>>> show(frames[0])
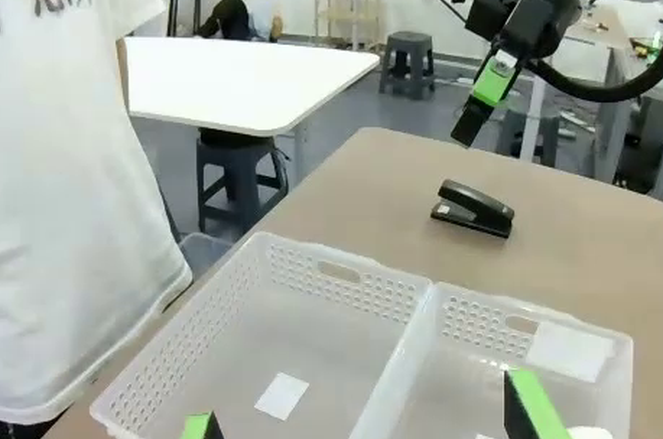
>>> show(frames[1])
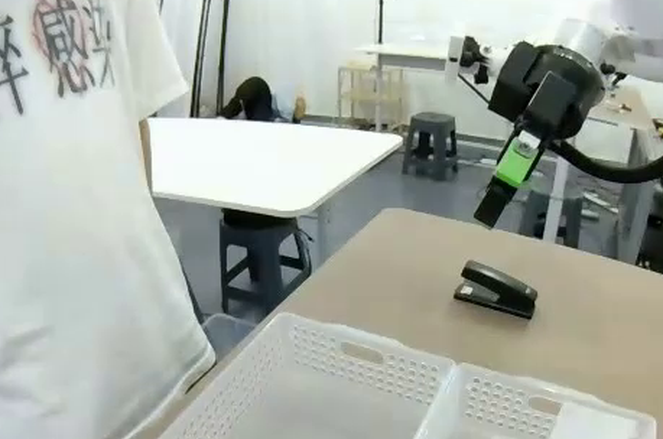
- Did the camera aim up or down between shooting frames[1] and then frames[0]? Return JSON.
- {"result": "down"}
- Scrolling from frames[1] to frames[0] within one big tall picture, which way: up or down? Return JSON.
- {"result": "down"}
